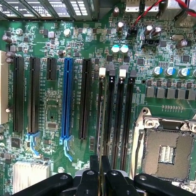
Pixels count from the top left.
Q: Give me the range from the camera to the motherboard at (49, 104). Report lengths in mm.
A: 191 millimetres
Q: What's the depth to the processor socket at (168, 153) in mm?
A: 186 millimetres
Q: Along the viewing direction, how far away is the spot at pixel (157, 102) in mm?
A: 182 millimetres
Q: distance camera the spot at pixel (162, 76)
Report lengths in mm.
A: 180 millimetres
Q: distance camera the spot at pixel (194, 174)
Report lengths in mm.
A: 186 millimetres
